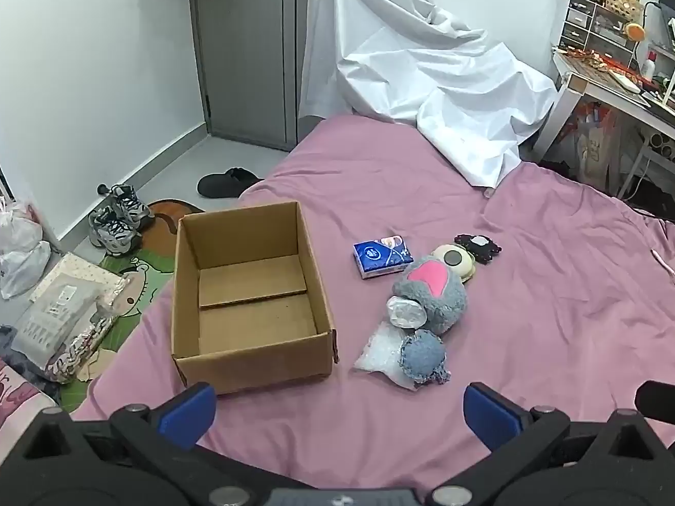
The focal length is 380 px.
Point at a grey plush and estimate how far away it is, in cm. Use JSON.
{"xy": [445, 309], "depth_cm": 39.8}
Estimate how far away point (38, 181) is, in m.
0.930
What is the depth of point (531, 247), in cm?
54.1
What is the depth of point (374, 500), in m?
0.059
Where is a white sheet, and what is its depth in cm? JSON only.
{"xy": [389, 55], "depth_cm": 77.7}
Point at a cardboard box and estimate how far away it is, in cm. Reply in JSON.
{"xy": [249, 307], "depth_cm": 46.3}
